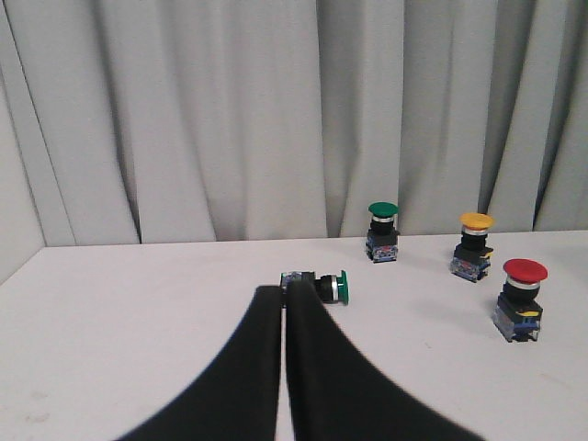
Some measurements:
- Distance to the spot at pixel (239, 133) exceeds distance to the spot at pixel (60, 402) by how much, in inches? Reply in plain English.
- The gap is 8.8 inches.
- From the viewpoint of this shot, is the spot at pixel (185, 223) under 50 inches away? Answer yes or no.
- Yes.
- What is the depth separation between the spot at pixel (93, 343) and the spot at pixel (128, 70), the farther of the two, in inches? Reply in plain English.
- It's 3.7 inches farther away.
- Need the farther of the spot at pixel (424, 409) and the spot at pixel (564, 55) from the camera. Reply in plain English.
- I'd go with the spot at pixel (564, 55).
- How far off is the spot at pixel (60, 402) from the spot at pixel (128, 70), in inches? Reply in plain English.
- Straight line: 15.2 inches.
